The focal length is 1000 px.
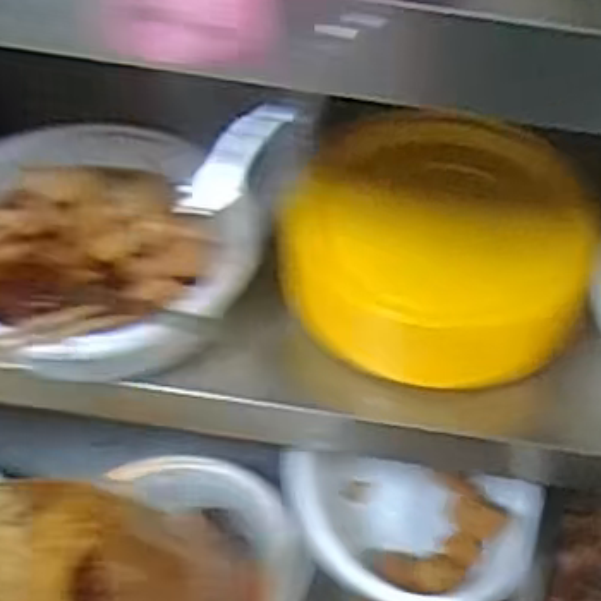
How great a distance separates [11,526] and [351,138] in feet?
1.036

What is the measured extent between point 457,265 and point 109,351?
19.4 cm

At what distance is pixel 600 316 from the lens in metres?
0.539

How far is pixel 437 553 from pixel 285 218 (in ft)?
0.824

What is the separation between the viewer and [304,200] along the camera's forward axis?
57.2 centimetres

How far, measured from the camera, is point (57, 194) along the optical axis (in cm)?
61.8

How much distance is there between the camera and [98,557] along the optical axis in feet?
2.126

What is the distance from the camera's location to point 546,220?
0.552 meters

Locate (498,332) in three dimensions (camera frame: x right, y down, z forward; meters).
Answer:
(0.112, 0.018, 0.561)

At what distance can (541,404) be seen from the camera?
566 millimetres

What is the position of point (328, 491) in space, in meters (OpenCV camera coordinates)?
(0.019, 0.131, 0.681)

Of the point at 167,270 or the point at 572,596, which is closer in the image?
the point at 167,270

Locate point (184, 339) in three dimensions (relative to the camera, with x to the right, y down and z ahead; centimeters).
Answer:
(-6.0, 2.1, 54.2)

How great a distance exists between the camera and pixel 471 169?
1.843ft

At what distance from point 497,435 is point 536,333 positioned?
0.069 m

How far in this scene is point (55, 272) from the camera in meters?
0.591

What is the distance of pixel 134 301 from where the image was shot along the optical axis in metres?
0.570

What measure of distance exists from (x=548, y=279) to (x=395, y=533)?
222 mm
